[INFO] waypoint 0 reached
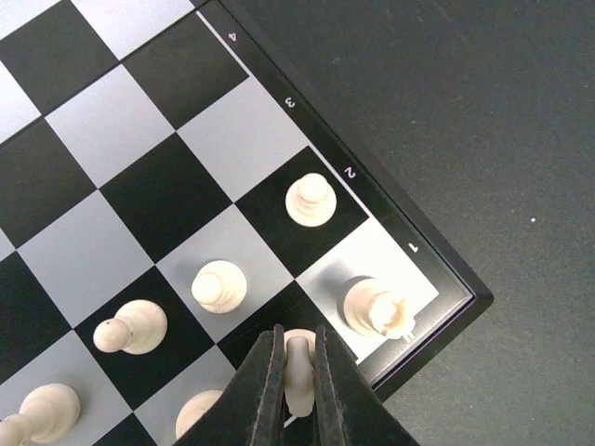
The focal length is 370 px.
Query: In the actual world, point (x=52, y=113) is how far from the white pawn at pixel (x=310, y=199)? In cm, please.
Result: 9.3 centimeters.
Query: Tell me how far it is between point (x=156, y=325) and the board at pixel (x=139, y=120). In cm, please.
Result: 6.7 centimeters.
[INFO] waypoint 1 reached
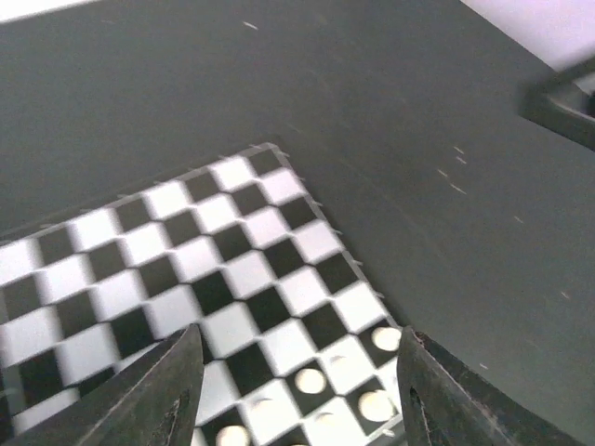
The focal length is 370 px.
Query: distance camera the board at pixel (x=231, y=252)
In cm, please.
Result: 29.8 centimeters.
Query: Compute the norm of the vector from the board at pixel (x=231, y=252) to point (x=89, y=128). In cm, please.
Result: 21.1 centimeters.
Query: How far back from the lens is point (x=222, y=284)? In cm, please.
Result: 28.5 centimeters.
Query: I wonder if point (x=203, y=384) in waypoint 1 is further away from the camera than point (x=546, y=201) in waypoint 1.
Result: Nope.
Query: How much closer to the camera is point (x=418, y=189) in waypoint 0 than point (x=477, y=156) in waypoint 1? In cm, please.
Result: 25.5 centimeters.
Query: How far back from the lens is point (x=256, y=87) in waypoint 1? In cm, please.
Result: 41.5 centimeters.
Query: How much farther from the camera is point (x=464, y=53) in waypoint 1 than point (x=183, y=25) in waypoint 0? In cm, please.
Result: 34.9 centimeters.
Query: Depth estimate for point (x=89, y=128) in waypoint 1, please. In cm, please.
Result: 36.9 centimeters.
